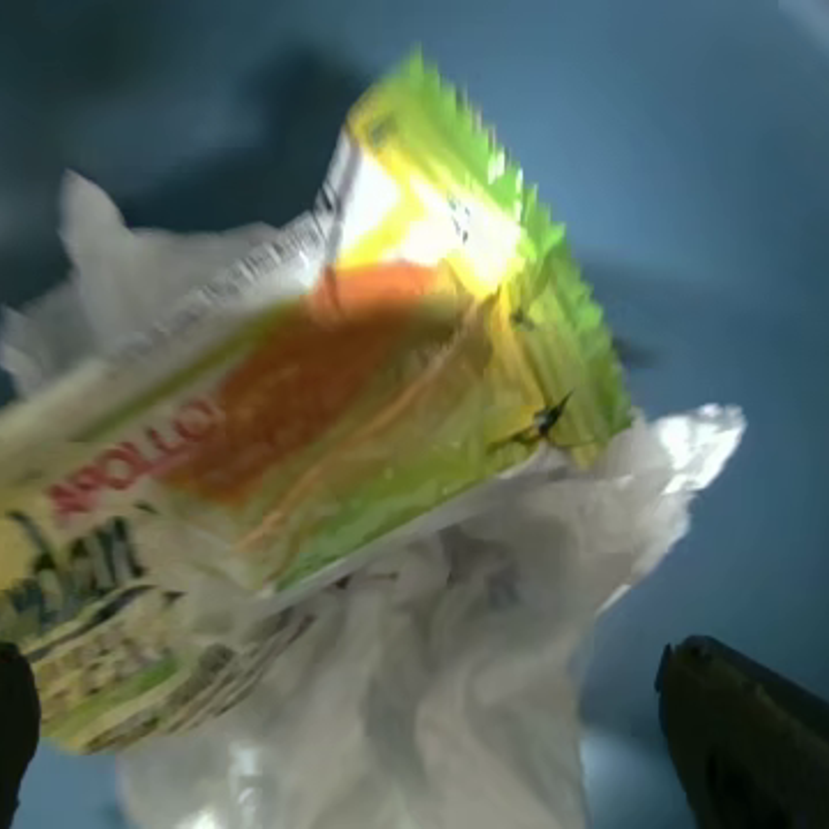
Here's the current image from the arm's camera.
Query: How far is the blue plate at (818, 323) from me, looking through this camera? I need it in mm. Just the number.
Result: 91
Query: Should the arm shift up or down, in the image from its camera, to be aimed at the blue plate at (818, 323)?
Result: up
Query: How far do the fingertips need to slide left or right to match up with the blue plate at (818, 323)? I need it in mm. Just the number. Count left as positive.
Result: -59
